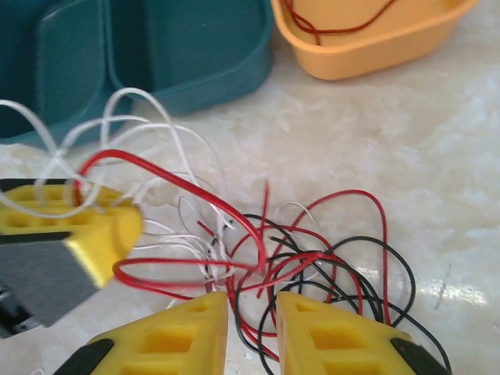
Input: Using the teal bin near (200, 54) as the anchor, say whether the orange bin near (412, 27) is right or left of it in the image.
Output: Right
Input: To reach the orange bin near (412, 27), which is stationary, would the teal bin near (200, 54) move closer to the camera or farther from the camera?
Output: Closer
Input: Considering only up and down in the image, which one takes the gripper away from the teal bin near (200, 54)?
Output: Down
